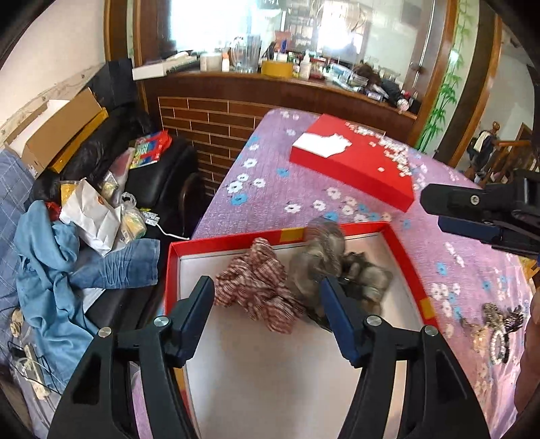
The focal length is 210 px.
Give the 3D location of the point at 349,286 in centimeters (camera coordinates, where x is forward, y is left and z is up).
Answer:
(17.2, -7.3, -5.4)

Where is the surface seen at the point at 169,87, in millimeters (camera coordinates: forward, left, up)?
(664, 422, 590)

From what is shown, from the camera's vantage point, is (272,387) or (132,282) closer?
(272,387)

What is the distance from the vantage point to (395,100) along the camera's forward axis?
0.507 metres

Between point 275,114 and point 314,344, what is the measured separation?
0.520m

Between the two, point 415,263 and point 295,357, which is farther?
point 415,263

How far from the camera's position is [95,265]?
455 millimetres

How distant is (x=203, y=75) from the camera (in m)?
0.580

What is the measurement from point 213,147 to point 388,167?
0.727m

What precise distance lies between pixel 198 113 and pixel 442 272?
918 millimetres

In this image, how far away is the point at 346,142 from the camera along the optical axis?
36.9 centimetres

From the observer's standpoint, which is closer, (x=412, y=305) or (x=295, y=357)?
(x=295, y=357)

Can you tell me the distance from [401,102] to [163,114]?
0.981 m

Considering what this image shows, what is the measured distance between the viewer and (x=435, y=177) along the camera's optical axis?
16.80 inches

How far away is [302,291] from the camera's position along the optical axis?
0.502 feet

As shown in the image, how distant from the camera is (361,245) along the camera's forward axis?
24.1cm

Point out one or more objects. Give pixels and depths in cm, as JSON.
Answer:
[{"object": "black sofa", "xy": [162, 176], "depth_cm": 69.4}, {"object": "open red box", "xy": [410, 267], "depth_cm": 20.6}, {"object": "red box lid", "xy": [351, 162], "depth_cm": 32.0}, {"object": "cluttered wooden counter", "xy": [269, 80], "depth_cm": 56.6}, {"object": "grey furry scrunchie", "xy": [324, 260], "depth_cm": 16.2}, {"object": "red-and-white checked scrunchie", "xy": [263, 294], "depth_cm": 16.8}]

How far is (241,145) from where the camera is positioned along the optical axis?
791 mm
